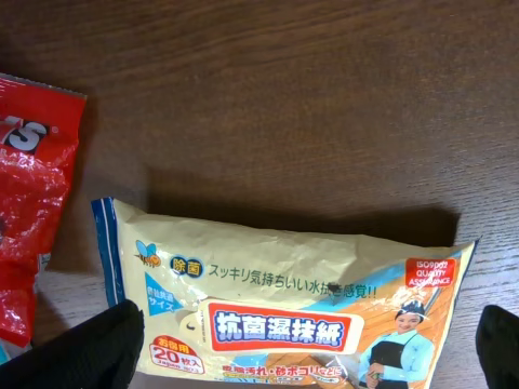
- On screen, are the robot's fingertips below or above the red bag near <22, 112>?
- Below.
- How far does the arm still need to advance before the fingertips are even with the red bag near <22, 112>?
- About 13.2 cm.
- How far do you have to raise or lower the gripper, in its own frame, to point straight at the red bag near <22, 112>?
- 2.9 cm up.
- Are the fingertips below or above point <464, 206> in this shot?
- Below.
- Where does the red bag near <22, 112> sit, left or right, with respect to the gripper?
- Left.
